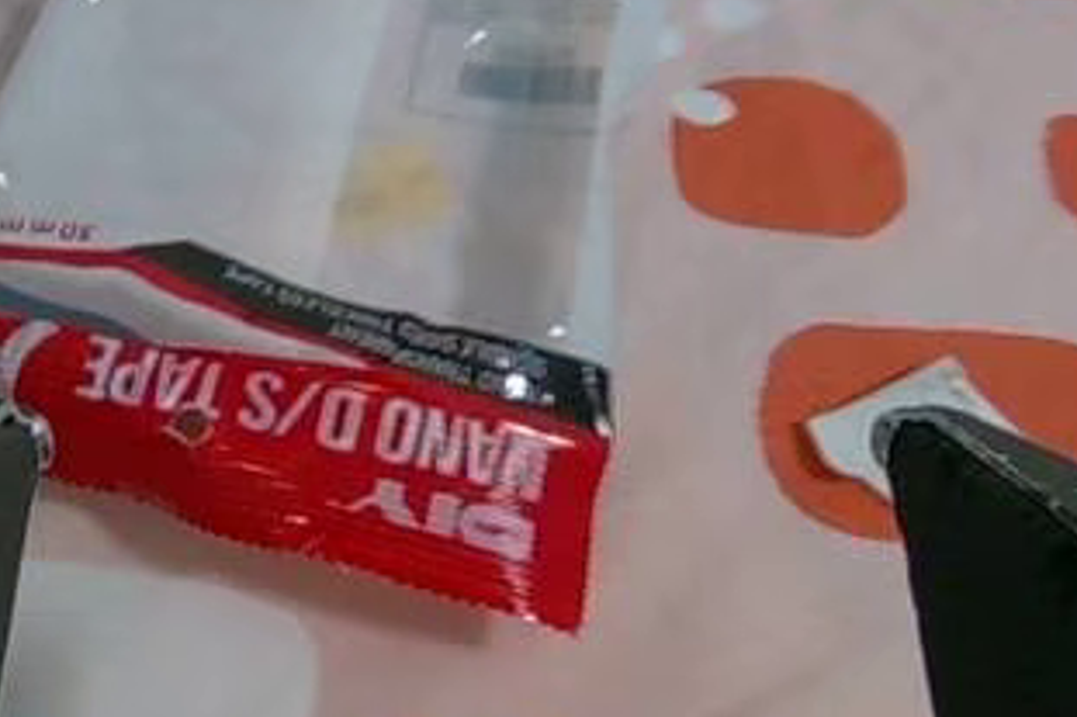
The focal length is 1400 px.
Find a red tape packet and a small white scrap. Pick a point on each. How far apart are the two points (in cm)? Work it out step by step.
Red tape packet: pixel (268, 434), depth ~ 22.8 cm
Small white scrap: pixel (853, 434), depth ~ 26.0 cm
Gap in the image plane ~ 10.7 cm
Depth gap = 26.0 - 22.8 = 3.2 cm
Straight-line distance = sqrt(gap in the image plane**2 + depth gap**2) = sqrt(10.7**2 + 3.2**2) = 11.2 cm
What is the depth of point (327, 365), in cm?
23.4
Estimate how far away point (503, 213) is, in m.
0.27
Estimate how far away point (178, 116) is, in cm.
26.7
